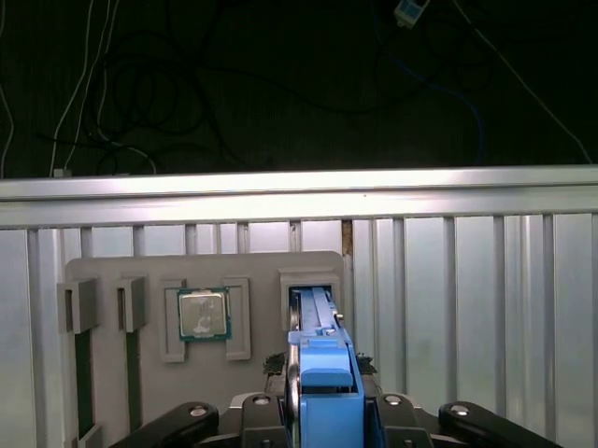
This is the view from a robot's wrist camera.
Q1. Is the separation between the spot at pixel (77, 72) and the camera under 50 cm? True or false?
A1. false

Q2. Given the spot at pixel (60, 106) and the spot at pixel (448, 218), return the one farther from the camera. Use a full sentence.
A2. Of the spot at pixel (60, 106) and the spot at pixel (448, 218), the one with the larger depth is the spot at pixel (60, 106).

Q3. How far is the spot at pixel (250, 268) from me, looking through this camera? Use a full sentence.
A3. The spot at pixel (250, 268) has a depth from the camera of 27.4 cm.

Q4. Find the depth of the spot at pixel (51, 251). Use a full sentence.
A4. The distance from the camera to the spot at pixel (51, 251) is 27.7 cm.

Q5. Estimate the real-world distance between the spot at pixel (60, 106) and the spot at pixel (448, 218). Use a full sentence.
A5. The Euclidean distance from the spot at pixel (60, 106) to the spot at pixel (448, 218) measures 122.3 cm.

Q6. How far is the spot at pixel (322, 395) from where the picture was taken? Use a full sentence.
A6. The z-distance from the camera to the spot at pixel (322, 395) is 12.4 cm.

